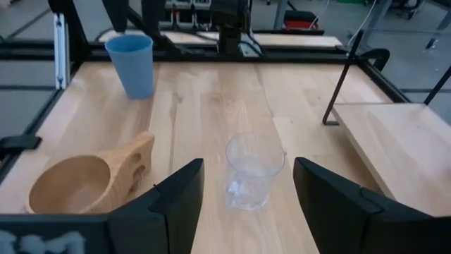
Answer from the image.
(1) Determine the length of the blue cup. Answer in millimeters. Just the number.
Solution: 120
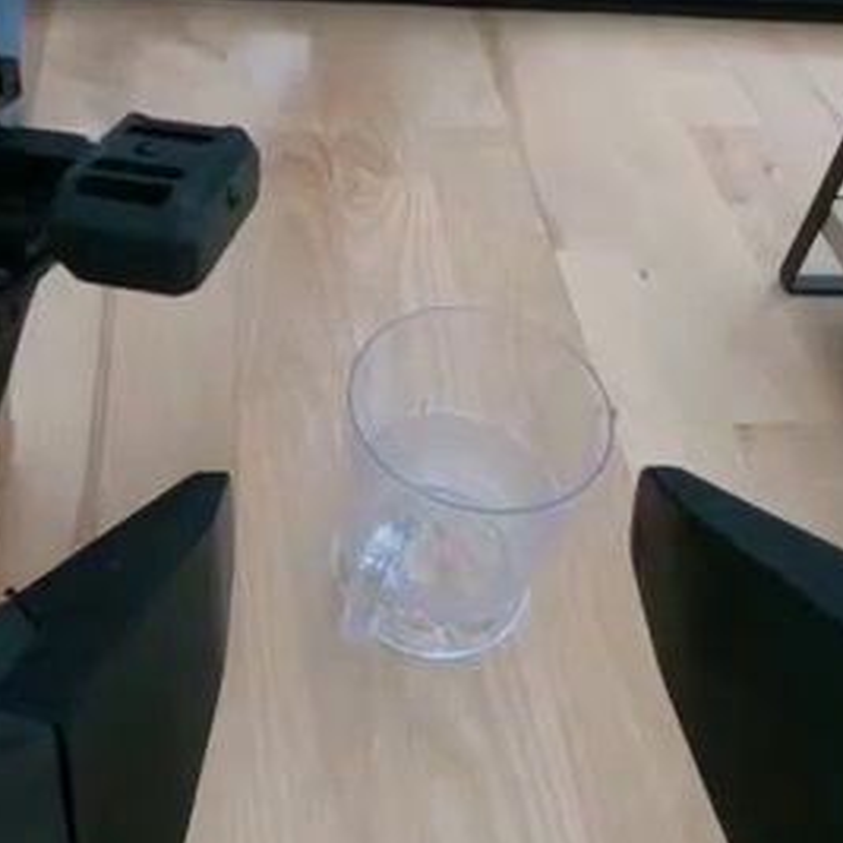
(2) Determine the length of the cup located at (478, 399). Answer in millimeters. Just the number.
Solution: 104
